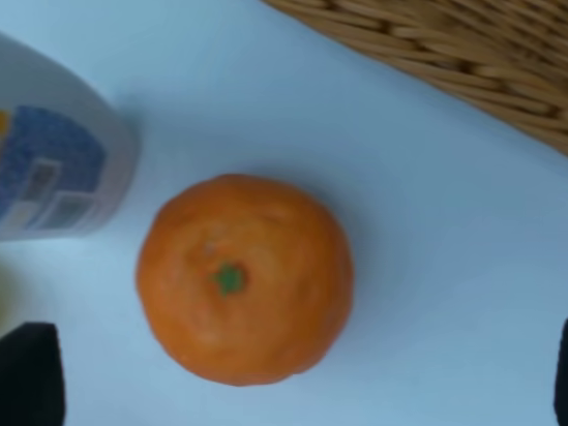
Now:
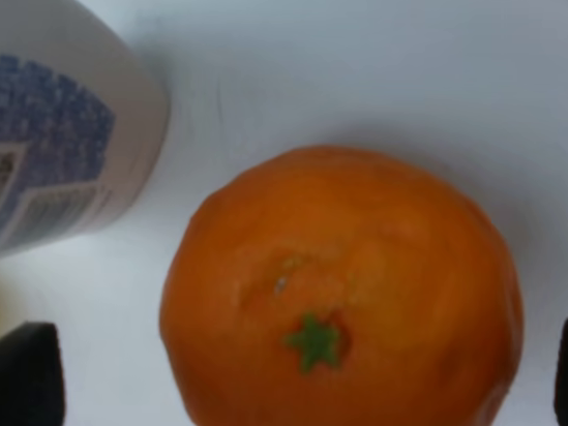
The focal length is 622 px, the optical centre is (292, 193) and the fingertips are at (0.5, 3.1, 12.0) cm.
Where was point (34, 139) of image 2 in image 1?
[65, 160]
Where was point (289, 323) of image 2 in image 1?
[213, 268]
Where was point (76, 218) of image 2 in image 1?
[78, 219]
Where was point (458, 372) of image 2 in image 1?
[309, 294]
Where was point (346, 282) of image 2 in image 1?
[246, 245]
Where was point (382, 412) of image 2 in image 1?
[266, 317]
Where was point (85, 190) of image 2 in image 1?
[88, 199]
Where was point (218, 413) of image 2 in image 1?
[171, 324]
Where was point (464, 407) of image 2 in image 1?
[313, 314]
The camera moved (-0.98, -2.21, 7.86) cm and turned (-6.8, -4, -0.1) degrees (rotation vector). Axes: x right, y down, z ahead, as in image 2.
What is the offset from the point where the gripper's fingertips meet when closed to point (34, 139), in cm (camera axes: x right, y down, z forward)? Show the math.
Same point in image 1: (65, 160)
Lens distortion: small
Corrected for the turn = (65, 160) rotated by (6.8, 4, 0.1) degrees = (111, 86)
Disparity in x = 111 − 34 = 77 px
Pixels from centre = 111 − 292 = -181 px
Depth = (focal length × move right − pixels from centre × move ahead) ÷ disparity = (622 × (-0.98) − (-181) × 7.86) ÷ 77 = (-609.56 − (-1422.66)) ÷ 77 = 813.1 ÷ 77 = 10.6 cm
Right of the camera = (x − centre x) × depth ÷ focal length = (34 − 292) × 10.6 ÷ 622 = -4.4 cm
Down from the camera = (y − centre y) × depth ÷ focal length = (139 − 193) × 10.6 ÷ 622 = -0.9 cm
From the fingertips = (right, down, depth) − fingertips = (-4.4, -0.9, 10.6) − (0.5, 3.1, 12.0) = (-4.9, -4.0, -1.4) cm
Would the fingertips close on that exact spot? no
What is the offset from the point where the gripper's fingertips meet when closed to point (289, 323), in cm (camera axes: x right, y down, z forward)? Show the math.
Same point in image 1: (213, 268)
Lens distortion: small
Corrected for the turn = (213, 268) rotated by (6.8, 4, 0.1) degrees = (257, 193)
Disparity in y = 193 − 323 = -130 px
Pixels from centre = 193 − 193 = 0 px
Depth = (focal length × move down − pixels from centre × move ahead) ÷ disparity = (622 × (-2.21) − 0 × 7.86) ÷ (-130) = (-1374.62 − 0) ÷ (-130) = -1374.62 ÷ (-130) = 10.6 cm
Right of the camera = (x − centre x) × depth ÷ focal length = (289 − 292) × 10.6 ÷ 622 = -0.1 cm
Down from the camera = (y − centre y) × depth ÷ focal length = (323 − 193) × 10.6 ÷ 622 = 2.2 cm
From the fingertips = (right, down, depth) − fingertips = (-0.1, 2.2, 10.6) − (0.5, 3.1, 12.0) = (-0.6, -0.9, -1.4) cm
Would the fingertips close on that exact spot? maybe
